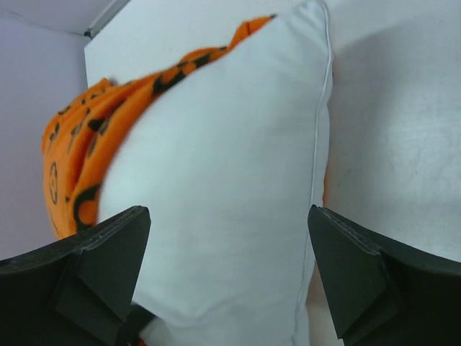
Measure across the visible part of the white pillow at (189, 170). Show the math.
True size: about 19.9 cm
Opposite edges: (111, 166), (323, 178)
Apparent size = sqrt((323 - 111)^2 + (178 - 166)^2) = 212 px
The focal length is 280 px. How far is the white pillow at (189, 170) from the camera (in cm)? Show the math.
Distance = focal length * true size / apparent size = 280 * 19.9 / 212 = 26.3 cm
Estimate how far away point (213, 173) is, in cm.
24.3
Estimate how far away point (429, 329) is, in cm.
6.2
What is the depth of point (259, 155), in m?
0.239
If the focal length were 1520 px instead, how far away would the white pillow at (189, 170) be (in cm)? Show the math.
Distance = focal length * true size / apparent size = 1520 * 19.9 / 212 = 142.7 cm
